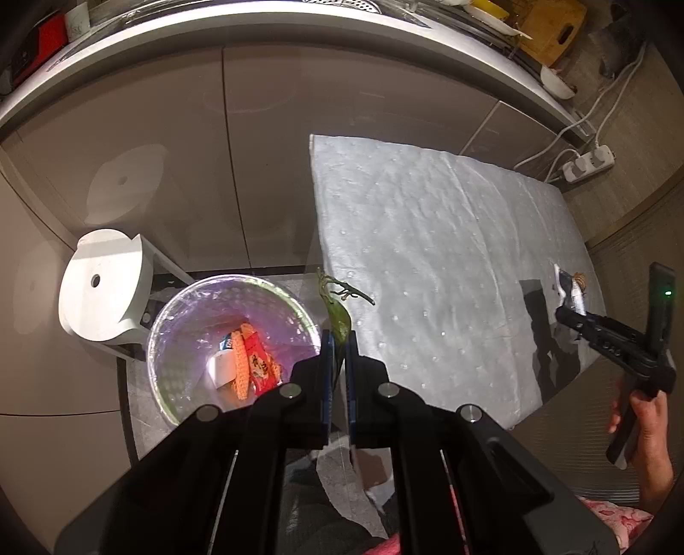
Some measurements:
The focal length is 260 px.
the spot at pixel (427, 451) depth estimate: 49 millimeters
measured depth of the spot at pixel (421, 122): 386 millimeters
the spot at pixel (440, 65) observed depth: 273 millimeters
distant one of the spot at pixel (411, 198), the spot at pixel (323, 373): the spot at pixel (411, 198)
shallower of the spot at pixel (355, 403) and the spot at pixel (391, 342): the spot at pixel (355, 403)
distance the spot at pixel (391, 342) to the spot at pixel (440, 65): 391 millimeters
